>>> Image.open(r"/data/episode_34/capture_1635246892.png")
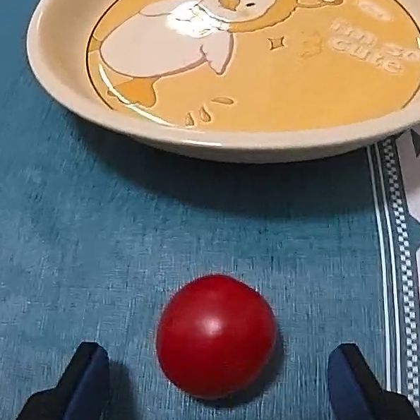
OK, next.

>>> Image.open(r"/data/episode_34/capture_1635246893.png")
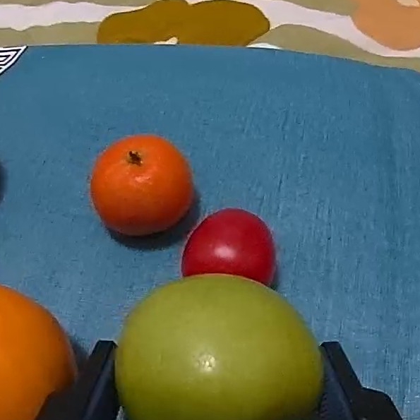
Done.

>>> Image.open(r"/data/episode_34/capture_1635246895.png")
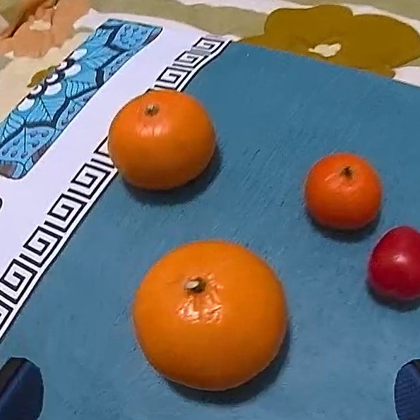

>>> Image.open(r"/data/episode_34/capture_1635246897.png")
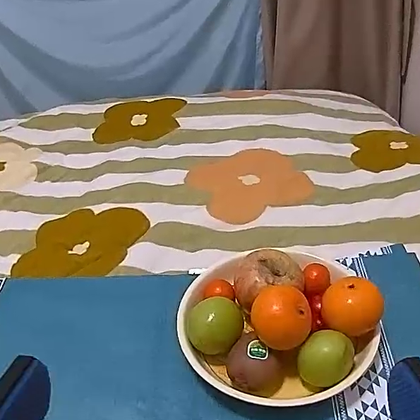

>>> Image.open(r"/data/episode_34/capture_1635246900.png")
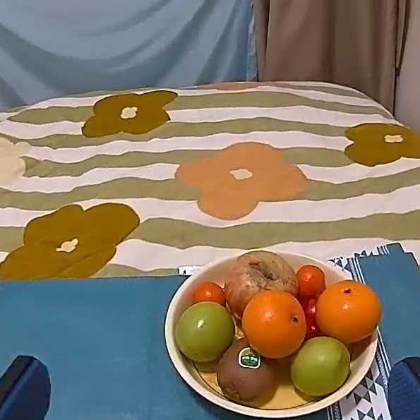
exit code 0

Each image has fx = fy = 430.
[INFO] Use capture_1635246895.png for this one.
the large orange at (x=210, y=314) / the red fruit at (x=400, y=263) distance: 8.5 cm
